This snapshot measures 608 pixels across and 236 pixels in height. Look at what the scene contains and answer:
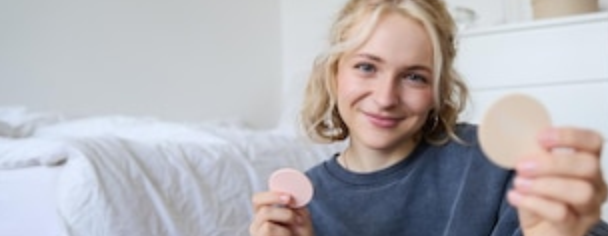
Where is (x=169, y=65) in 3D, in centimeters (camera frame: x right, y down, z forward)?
(-63, -25, 310)

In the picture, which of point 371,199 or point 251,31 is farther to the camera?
point 251,31

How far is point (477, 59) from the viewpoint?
98.7 inches

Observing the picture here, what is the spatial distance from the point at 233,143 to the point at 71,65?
1.17 m

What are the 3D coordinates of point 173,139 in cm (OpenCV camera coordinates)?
(-36, 6, 182)

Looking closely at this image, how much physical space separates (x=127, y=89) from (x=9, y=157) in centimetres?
149

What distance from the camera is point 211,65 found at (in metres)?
3.33

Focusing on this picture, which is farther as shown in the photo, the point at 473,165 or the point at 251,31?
the point at 251,31

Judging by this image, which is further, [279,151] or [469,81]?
[469,81]

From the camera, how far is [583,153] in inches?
16.7

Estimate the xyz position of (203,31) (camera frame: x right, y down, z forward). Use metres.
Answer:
(-0.50, -0.44, 3.30)

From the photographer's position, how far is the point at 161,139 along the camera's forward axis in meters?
1.82

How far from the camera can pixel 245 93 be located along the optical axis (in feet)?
11.6

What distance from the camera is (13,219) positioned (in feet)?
4.63

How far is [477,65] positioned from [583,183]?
217 cm

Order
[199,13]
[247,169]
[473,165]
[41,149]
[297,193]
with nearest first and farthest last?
[297,193] → [473,165] → [41,149] → [247,169] → [199,13]

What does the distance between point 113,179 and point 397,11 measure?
0.83 metres

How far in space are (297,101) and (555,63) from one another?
4.26 ft

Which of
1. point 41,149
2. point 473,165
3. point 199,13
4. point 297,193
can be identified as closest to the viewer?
point 297,193

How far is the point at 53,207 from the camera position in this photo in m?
1.35

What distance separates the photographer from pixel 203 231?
1553 mm

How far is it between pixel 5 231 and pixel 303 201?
3.33 ft

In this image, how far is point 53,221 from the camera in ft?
4.41
